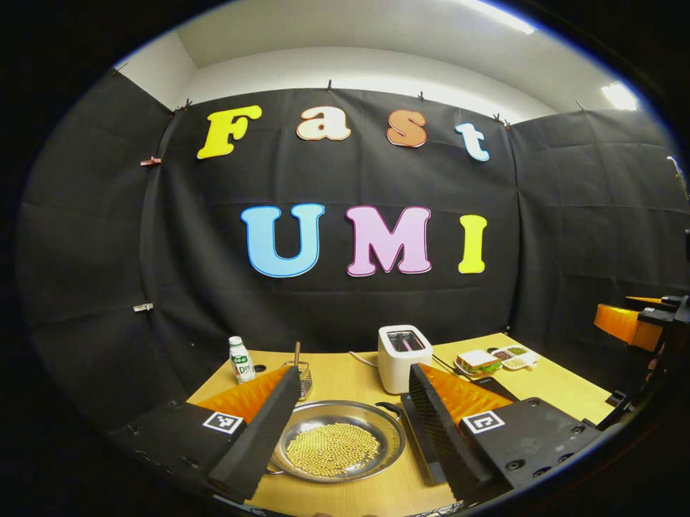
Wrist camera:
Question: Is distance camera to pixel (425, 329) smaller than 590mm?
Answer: No

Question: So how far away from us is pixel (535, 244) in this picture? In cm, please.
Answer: Approx. 88.5cm

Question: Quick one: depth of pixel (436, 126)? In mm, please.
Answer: Approx. 900mm

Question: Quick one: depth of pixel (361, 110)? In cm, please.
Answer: Approx. 88.1cm

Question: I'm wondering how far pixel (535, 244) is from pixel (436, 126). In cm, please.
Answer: Approx. 84.1cm

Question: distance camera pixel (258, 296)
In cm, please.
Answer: Approx. 89.9cm

